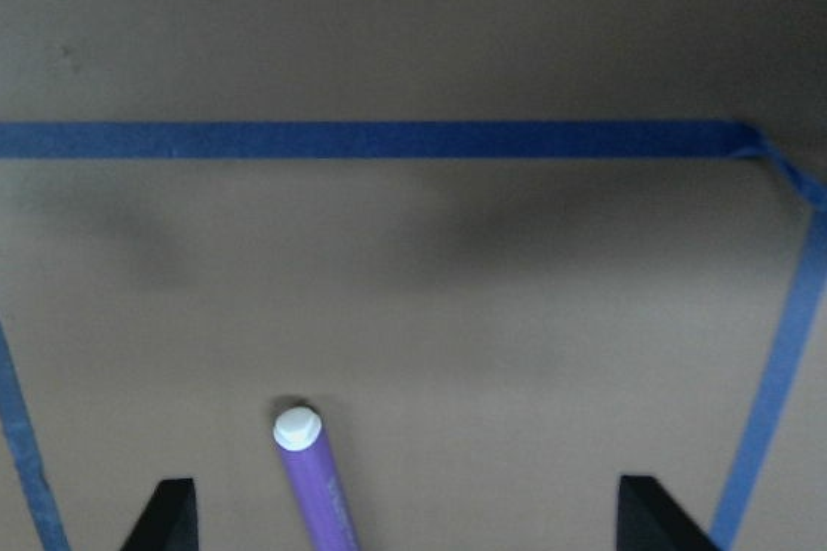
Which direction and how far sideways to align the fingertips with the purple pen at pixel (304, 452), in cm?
It's 3 cm left.
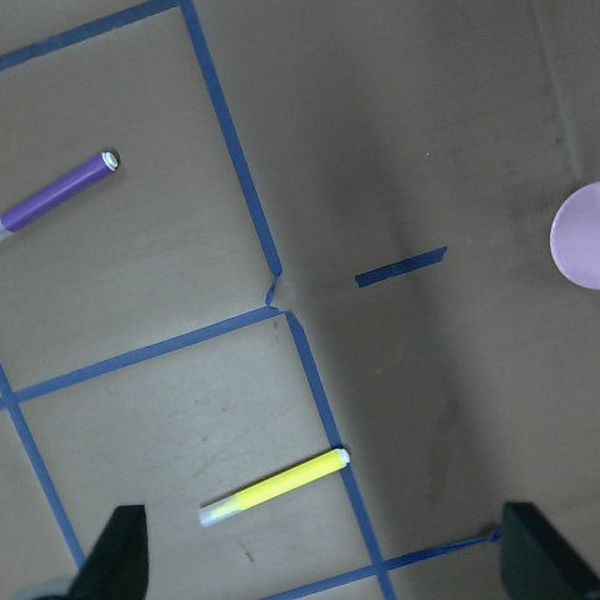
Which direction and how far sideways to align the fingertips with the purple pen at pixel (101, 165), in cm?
It's 15 cm left.
